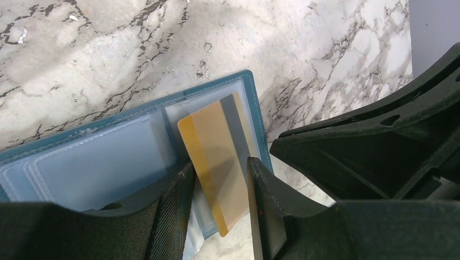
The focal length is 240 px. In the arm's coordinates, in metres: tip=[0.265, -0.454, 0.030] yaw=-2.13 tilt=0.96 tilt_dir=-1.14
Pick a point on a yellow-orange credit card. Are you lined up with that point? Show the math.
Yellow-orange credit card: at (215, 131)
Going straight down, the gripper lands at: (217, 160)
Error right in the image: about -0.001 m
Error up in the image: about 0.019 m
Image right, in the arm's axes = (cos(yaw), sin(yaw)) = (cos(-2.13), sin(-2.13)) = (-0.531, -0.848)
Image up, in the arm's axes = (-sin(yaw), cos(yaw)) = (0.848, -0.531)
Move = error right * image right + error up * image up = -0.001 * (-0.531, -0.848) + 0.019 * (0.848, -0.531) = (0.017, -0.009) m
New position = tip + move = (0.265, -0.454) + (0.017, -0.009) = (0.282, -0.463) m
Length of the move = sqrt(0.017^2 + (-0.009)^2) = 0.019 m
Lined up (within 0.02 m)? 0.019 < 0.02, so yes
